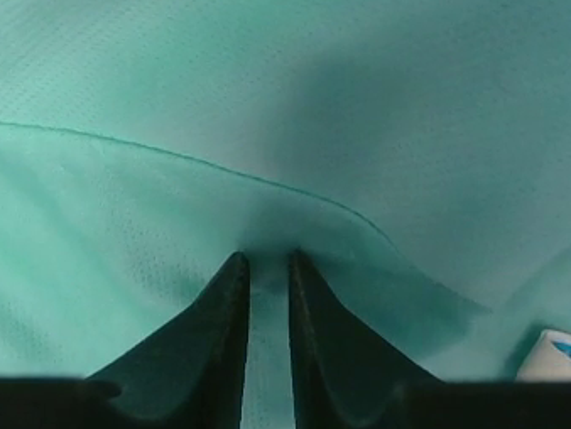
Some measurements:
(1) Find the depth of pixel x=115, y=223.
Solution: The camera is 6.0 inches from pixel x=115, y=223.
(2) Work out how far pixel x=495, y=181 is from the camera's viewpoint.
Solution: It's roughly 5.1 inches from the lens.
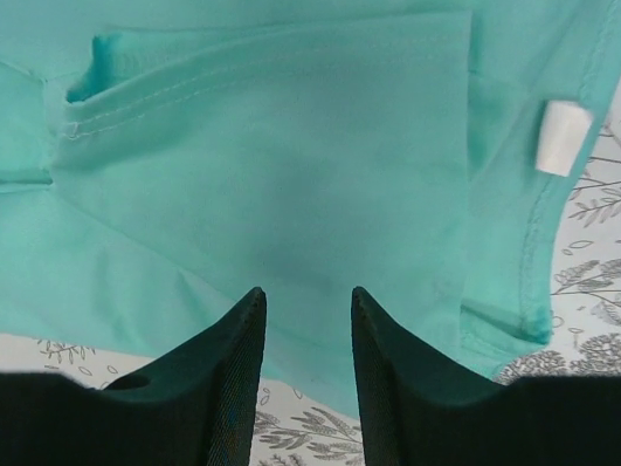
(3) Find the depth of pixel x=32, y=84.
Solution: The camera is 7.4 inches from pixel x=32, y=84.
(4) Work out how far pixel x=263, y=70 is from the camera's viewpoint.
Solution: It's roughly 7.1 inches from the lens.
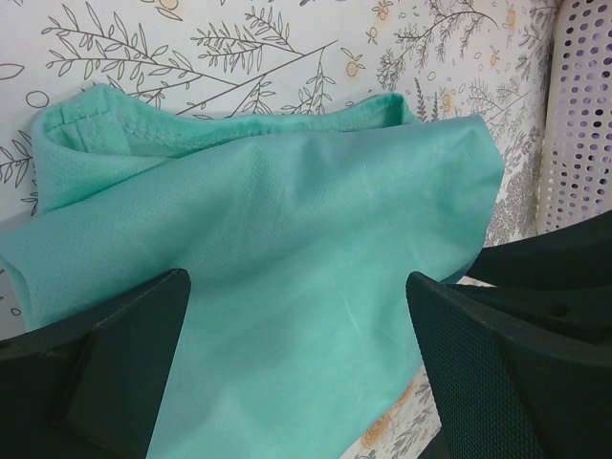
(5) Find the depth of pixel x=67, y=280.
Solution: The camera is 4.5 inches from pixel x=67, y=280.
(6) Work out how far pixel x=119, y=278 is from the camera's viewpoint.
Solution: It's roughly 4.9 inches from the lens.
